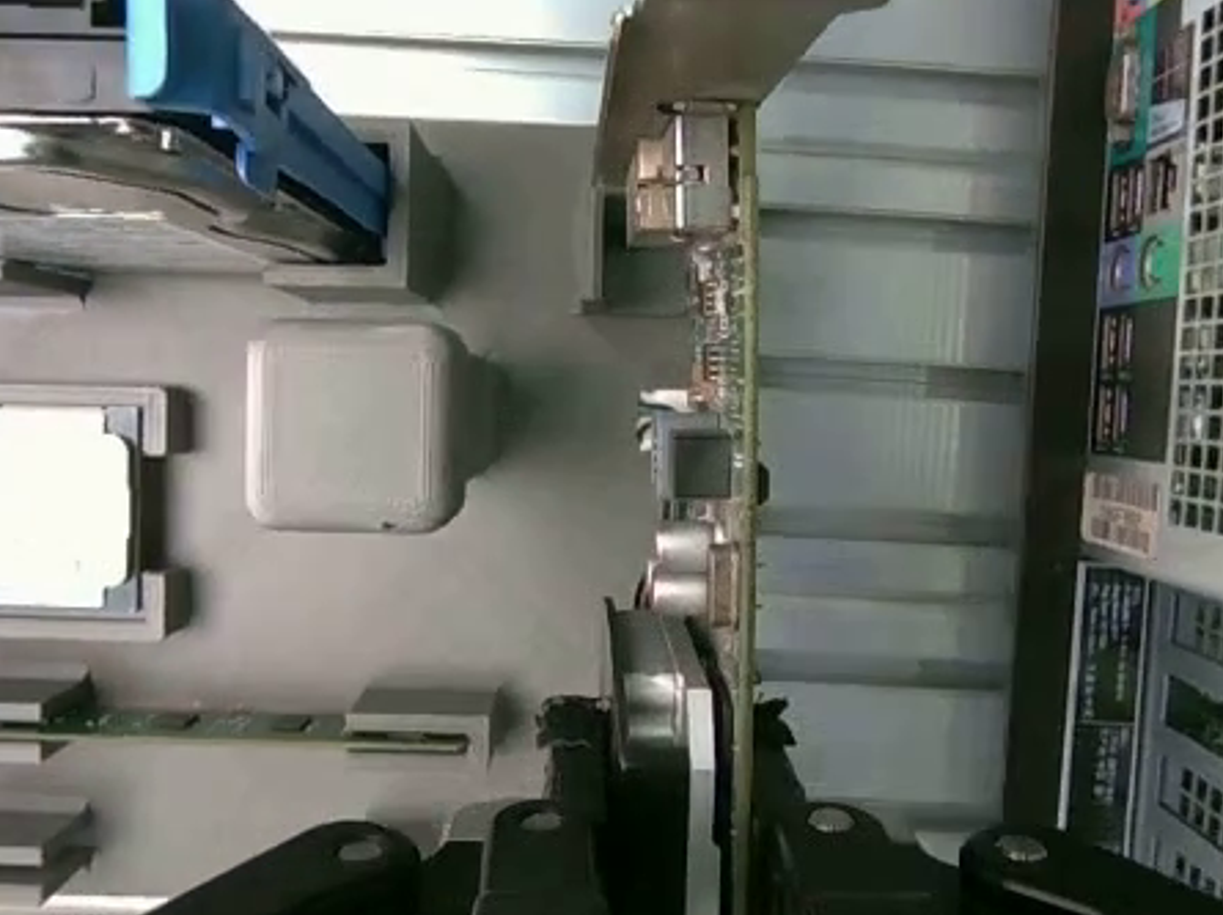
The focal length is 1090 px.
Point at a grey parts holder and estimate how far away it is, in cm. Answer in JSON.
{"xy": [53, 460], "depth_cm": 26.9}
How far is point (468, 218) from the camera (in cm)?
28.3
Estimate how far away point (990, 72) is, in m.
0.284
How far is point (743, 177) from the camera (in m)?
0.128
